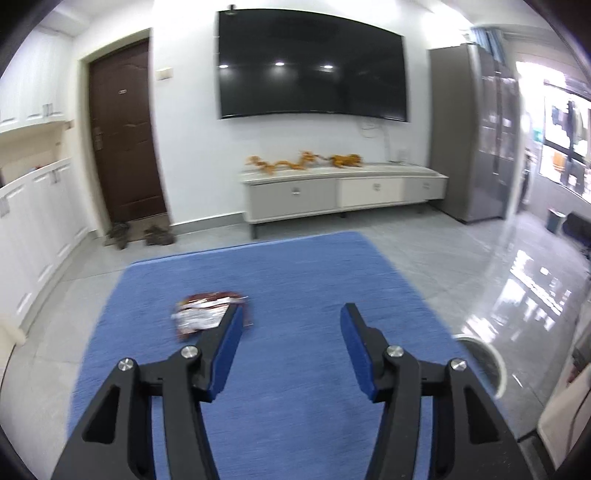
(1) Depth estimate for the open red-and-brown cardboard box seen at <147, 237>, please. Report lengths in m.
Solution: I can't spot any open red-and-brown cardboard box.
(2) Camera distance of the low pale cabinet seen at <344, 192>? Report lengths in m.
Solution: 1.52 metres
(3) Where in the image can you see the grey tiled floor?
Solution: <436, 251>
(4) What's the distance from my viewpoint to the large dark television seen at <312, 65>? Report lengths in m.
Solution: 1.19 metres
(5) Do you have the blue rug in sight? (yes/no)
Solution: yes
